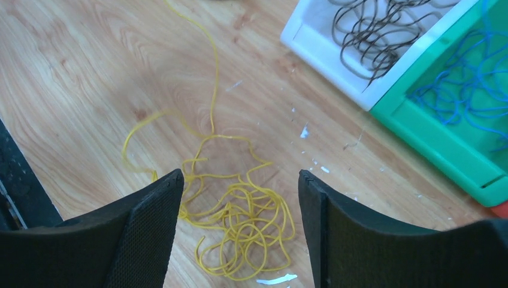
fingertip-to-green bin at x=444, y=131 lateral offset (m; count right as positive): +0.164
gap fingertips the white bin at x=317, y=50 (m): 0.168
axial distance tip to the green bin at x=444, y=131 (m): 0.062
